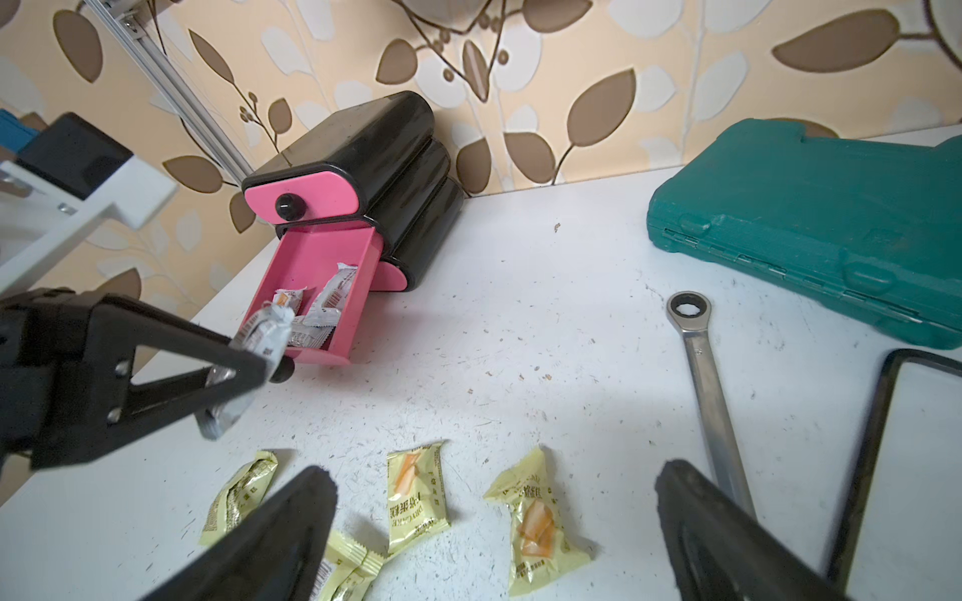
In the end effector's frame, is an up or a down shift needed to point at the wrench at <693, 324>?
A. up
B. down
B
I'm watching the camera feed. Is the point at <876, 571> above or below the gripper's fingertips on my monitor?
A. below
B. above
A
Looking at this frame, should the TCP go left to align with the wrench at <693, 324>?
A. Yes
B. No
B
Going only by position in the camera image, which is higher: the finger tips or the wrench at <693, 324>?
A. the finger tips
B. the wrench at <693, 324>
B
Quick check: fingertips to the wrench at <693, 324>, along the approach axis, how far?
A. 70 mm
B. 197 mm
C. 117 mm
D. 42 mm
B
